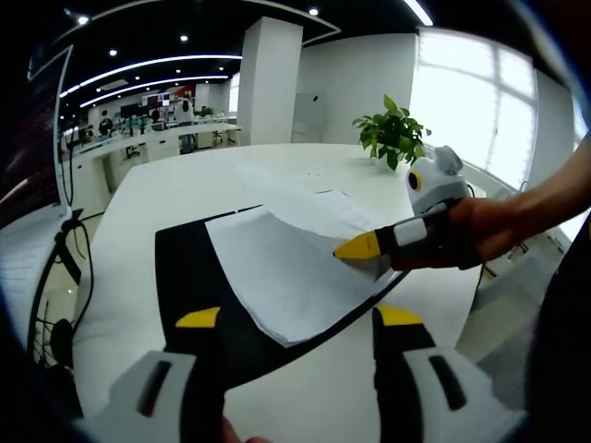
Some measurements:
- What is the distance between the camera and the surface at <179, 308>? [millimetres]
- Depth: 200 mm.
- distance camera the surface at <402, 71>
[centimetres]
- Roughly 174 cm from the viewpoint.
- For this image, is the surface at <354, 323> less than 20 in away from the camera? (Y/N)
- Y
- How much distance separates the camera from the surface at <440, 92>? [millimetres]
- Maybe 1499 mm.
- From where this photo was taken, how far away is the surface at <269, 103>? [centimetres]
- Roughly 247 cm.
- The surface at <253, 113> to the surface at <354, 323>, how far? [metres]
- I'd say 2.86 m.
